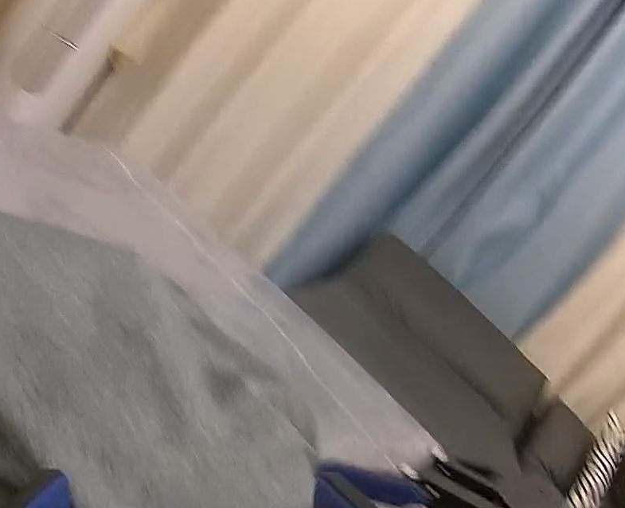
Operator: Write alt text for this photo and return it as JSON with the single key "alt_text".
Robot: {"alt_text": "Tilted, slightly blurry view of a grey cloth on a pale surface, with a dark sofa and beige and blue curtains behind it"}
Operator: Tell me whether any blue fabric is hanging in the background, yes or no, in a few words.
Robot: Yes, there is.
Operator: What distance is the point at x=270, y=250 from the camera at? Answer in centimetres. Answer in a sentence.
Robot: The camera is separated from the point at x=270, y=250 by 190 centimetres.
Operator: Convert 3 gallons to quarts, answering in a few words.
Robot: 12 quarts
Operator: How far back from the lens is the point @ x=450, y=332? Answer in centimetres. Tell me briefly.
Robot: The camera is separated from the point @ x=450, y=332 by 160 centimetres.
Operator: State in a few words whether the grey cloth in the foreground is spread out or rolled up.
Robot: Spread out
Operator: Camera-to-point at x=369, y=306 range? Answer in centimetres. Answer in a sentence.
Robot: The z-distance from the camera to the point at x=369, y=306 is 149 centimetres.
